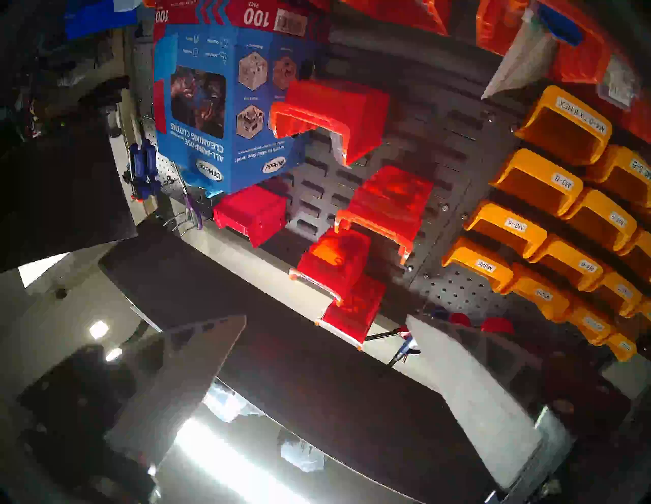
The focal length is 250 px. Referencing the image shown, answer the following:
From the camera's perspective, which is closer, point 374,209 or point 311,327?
point 374,209

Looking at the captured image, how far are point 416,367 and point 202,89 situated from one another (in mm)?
861

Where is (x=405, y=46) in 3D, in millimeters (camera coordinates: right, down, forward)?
(112, -284, 297)

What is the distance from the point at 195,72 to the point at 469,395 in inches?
14.82

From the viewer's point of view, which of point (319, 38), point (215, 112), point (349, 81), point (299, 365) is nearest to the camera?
point (215, 112)

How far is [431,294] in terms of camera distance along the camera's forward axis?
517 mm

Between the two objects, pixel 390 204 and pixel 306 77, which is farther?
pixel 306 77

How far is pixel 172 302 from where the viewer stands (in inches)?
29.07

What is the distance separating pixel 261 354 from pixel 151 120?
773 millimetres

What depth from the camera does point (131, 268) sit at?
31.37 inches

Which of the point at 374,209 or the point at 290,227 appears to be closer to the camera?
the point at 374,209

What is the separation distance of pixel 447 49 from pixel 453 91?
0.057 meters

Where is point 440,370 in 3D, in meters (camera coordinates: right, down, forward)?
(0.044, 0.045, 0.089)

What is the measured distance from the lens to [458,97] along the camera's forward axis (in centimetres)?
30.5

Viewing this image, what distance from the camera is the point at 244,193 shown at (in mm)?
539

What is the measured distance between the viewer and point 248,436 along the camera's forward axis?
4.729 feet

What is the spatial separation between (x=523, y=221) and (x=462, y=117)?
0.164m

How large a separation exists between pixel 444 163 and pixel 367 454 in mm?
658

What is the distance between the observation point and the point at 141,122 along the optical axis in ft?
2.244

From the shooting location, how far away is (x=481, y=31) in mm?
174

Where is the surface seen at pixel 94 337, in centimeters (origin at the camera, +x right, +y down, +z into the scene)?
(-195.3, 71.5, 174.5)

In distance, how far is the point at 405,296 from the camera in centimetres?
55.5

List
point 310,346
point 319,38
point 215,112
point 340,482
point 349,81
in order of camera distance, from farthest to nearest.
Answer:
1. point 340,482
2. point 310,346
3. point 349,81
4. point 319,38
5. point 215,112
